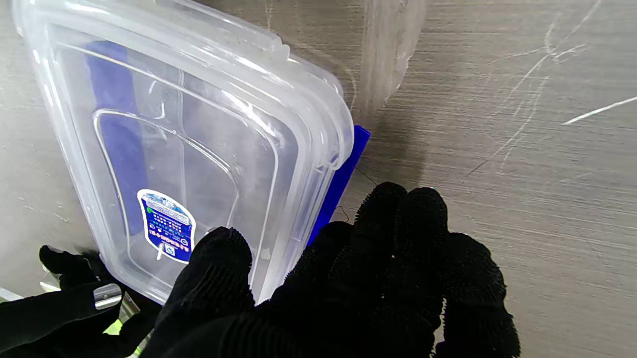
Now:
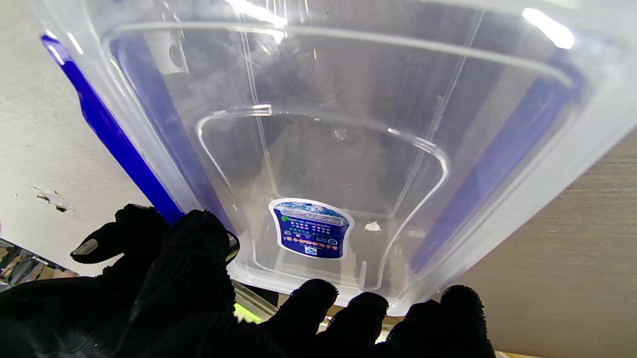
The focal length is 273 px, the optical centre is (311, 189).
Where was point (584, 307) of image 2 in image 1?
out of view
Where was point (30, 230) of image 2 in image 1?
out of view
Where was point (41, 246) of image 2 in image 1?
out of view
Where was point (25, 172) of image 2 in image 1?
out of view
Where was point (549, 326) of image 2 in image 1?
out of view
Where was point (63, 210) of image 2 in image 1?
out of view
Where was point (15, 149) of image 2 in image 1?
out of view
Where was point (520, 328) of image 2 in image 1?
out of view
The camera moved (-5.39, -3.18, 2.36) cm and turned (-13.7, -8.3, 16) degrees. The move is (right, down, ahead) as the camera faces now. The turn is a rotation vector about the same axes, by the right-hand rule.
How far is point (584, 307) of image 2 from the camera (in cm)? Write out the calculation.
Match in image 1: out of view, so can't triangulate
Estimated depth ~ 27.5 cm
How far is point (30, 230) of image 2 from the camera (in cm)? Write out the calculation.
Match in image 1: out of view, so can't triangulate
Estimated depth ~ 55.4 cm
